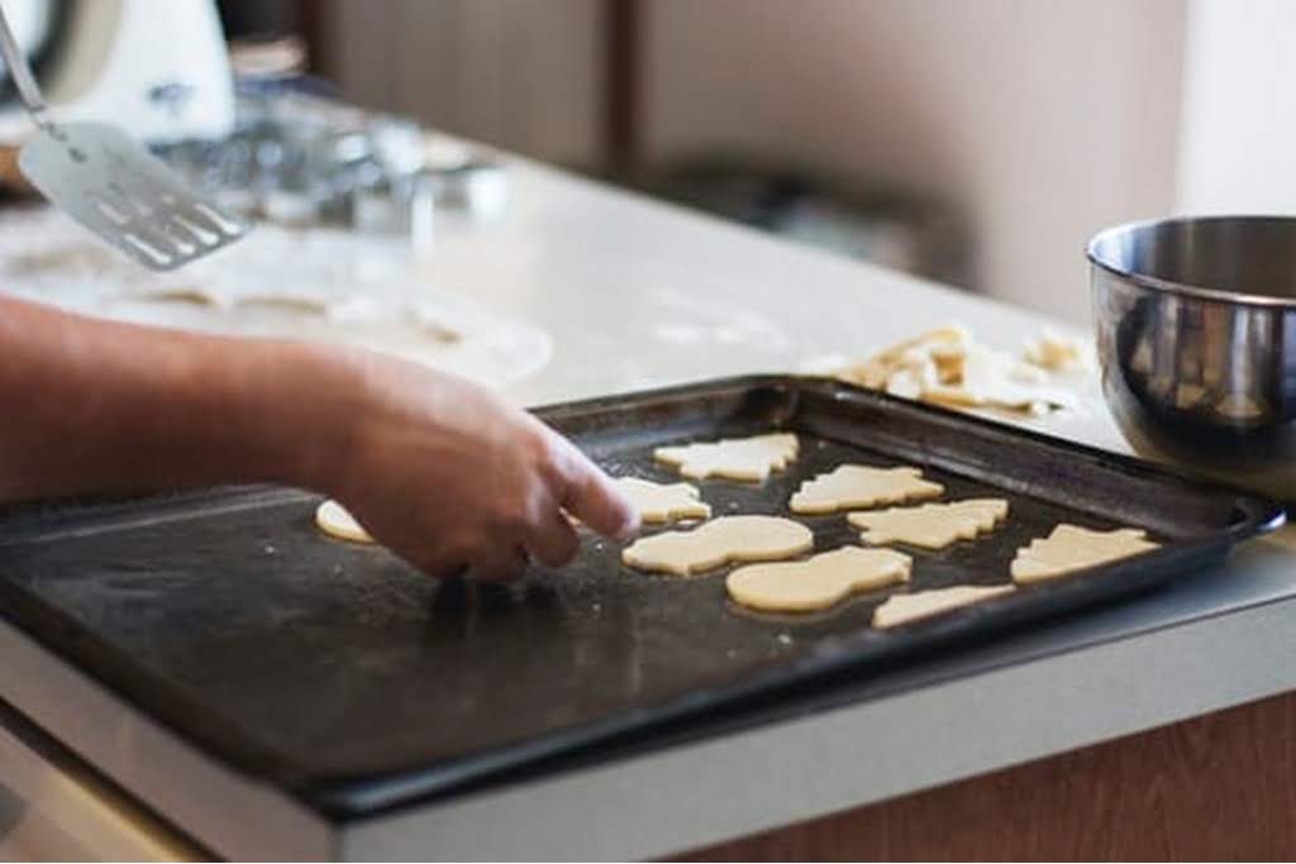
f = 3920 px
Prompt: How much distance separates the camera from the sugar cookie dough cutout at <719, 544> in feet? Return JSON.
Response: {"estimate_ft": 4.6}

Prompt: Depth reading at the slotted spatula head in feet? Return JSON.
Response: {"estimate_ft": 5.9}

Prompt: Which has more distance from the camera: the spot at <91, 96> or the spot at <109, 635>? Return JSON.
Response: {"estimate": "spot at <91, 96>"}

